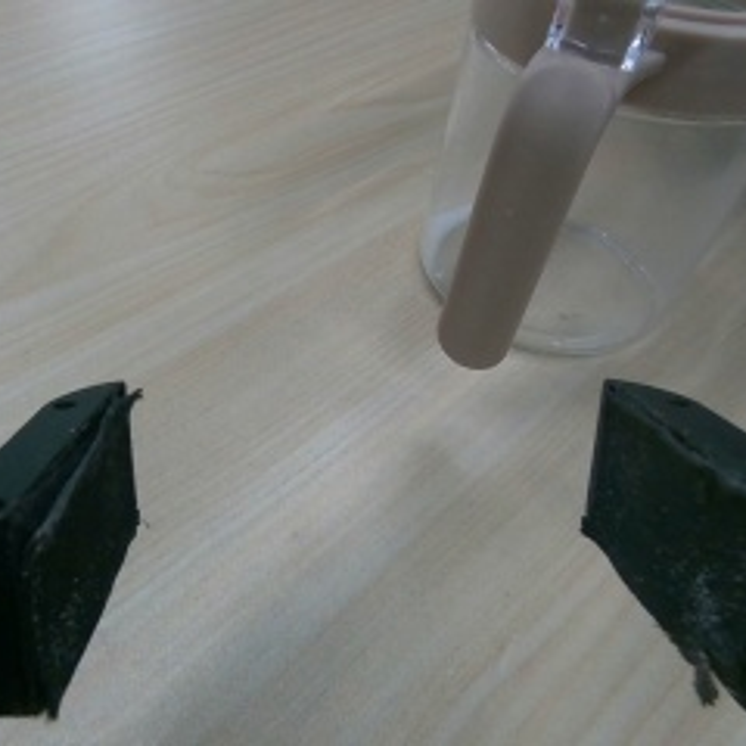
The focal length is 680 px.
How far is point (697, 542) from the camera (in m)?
0.077
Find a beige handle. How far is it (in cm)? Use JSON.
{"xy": [570, 88], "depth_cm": 11.9}
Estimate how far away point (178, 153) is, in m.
0.253
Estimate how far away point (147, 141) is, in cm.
25.7
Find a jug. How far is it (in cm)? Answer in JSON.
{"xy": [573, 175], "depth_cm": 12.5}
